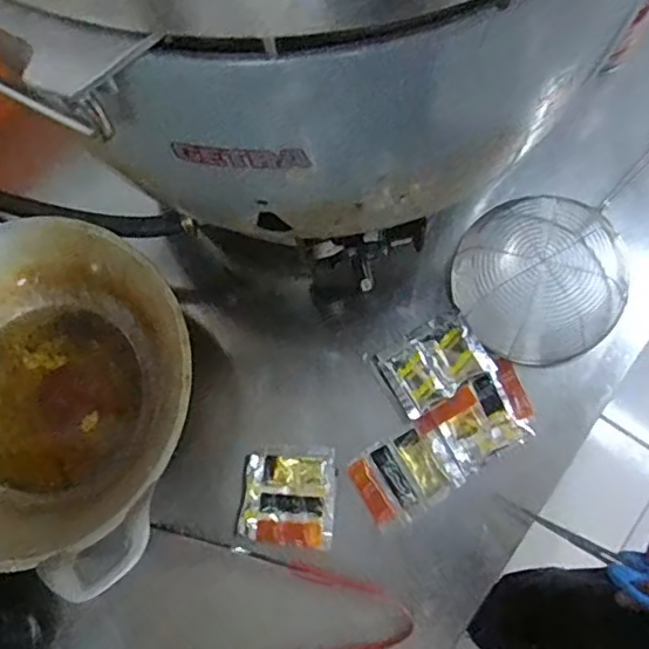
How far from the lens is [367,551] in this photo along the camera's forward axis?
55.6cm

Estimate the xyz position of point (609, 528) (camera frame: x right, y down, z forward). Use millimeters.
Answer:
(731, 524, 1688)

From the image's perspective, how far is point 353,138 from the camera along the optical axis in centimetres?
46.1

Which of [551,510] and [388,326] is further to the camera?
[551,510]

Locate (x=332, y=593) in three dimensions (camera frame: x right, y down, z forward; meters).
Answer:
(0.006, 0.223, 0.546)

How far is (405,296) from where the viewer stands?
623 mm

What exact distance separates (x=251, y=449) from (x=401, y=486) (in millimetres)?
136

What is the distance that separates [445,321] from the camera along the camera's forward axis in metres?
0.603

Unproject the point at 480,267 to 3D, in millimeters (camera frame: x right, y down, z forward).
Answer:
(139, -51, 587)

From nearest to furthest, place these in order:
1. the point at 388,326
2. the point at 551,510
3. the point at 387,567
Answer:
1. the point at 387,567
2. the point at 388,326
3. the point at 551,510

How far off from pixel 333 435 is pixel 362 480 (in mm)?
47

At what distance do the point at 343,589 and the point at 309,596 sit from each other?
0.094ft

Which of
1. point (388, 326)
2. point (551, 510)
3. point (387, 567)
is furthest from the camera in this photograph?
point (551, 510)

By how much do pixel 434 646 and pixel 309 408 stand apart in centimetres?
21.9

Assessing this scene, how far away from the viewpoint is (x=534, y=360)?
23.42 inches

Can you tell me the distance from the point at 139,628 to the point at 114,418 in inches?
7.11

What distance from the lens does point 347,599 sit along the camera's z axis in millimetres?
544

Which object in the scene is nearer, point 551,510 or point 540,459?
point 540,459

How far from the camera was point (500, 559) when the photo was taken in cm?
55.0

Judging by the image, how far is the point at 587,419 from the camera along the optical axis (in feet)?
1.932

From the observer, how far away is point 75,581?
1.493 ft

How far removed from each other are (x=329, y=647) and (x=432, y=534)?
4.87 inches
